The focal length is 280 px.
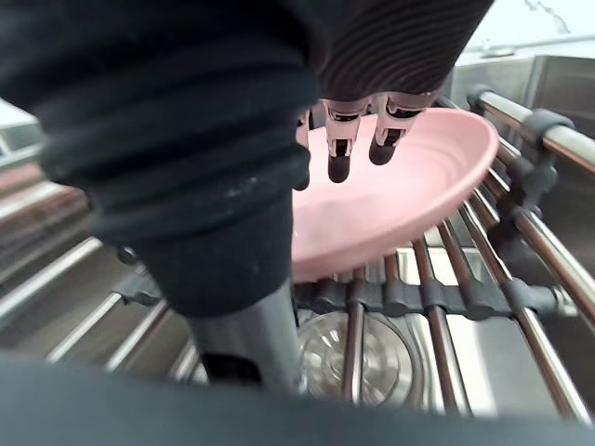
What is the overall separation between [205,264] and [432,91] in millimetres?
85

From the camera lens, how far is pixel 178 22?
0.038 m

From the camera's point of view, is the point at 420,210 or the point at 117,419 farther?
the point at 420,210

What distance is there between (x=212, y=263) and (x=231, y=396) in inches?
0.94

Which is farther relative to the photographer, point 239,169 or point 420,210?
point 420,210

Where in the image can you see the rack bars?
(554, 254)

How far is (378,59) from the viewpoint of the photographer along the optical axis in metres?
0.075

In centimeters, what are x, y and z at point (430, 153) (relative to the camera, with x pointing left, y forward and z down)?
(-9.9, 19.6, -5.6)

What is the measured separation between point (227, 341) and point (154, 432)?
28 millimetres

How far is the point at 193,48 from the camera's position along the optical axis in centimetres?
4.1

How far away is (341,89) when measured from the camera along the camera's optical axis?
8.9 centimetres

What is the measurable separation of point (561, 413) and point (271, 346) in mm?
73

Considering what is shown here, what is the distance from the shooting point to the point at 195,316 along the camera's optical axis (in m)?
0.062

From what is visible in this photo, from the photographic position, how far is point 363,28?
6.5 centimetres

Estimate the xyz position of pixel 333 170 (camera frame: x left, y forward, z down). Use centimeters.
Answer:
(-2.7, 17.6, -4.0)

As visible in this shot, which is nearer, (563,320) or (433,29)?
(433,29)

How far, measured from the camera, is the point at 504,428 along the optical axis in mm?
35

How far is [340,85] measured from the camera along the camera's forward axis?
0.088 meters
